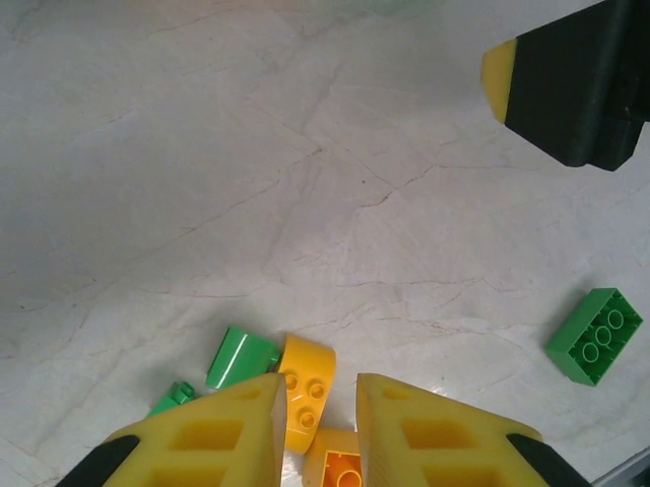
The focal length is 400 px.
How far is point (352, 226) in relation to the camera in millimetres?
262

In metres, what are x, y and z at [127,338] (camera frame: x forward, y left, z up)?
(0.223, 0.108, -0.053)

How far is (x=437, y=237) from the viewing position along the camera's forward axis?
0.275m

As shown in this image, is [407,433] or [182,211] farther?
[182,211]

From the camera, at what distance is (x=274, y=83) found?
10.36 inches

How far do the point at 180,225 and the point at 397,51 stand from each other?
19.7 centimetres

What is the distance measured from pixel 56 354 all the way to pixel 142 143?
0.128 m

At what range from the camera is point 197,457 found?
0.189ft

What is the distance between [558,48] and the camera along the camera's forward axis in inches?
5.78

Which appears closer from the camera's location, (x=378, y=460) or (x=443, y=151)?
(x=378, y=460)

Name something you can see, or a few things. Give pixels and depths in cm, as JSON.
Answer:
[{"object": "yellow brick", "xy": [306, 390], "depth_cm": 22.2}]

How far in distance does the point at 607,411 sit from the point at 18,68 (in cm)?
44.9

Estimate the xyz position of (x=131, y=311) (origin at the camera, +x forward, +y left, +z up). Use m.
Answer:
(0.225, 0.107, -0.038)

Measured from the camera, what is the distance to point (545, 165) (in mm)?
304

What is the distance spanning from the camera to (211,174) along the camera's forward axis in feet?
0.807

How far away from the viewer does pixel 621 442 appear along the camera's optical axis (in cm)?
28.7

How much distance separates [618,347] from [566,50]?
22.2 cm

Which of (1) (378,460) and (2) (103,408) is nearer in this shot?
(1) (378,460)
